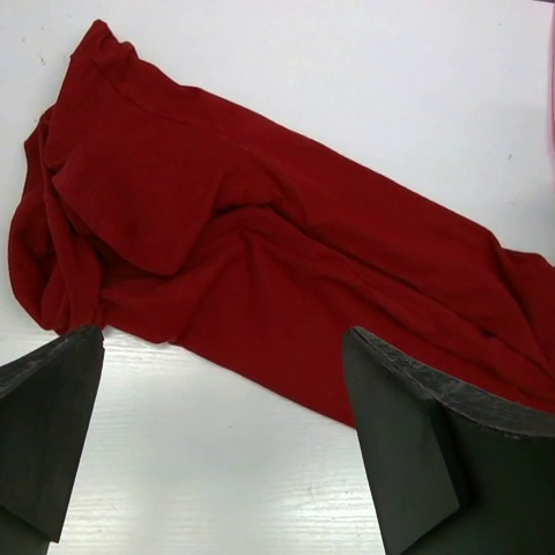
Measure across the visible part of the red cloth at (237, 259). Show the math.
Physical size ≈ 46.6 cm
Opposite edges: (27, 151), (505, 397)
Size in pixels = √((505 - 27)² + (397 - 151)²) = 538 px
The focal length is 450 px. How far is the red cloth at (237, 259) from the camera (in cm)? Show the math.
Distance = focal length · physical size / size in pixels = 450 · 46.6 / 538 = 39.0 cm
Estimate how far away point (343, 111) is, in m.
0.436
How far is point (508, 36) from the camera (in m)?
0.480
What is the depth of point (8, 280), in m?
0.367
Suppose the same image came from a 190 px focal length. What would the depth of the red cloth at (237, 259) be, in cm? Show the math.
Distance = focal length · physical size / size in pixels = 190 · 46.6 / 538 = 16.5 cm
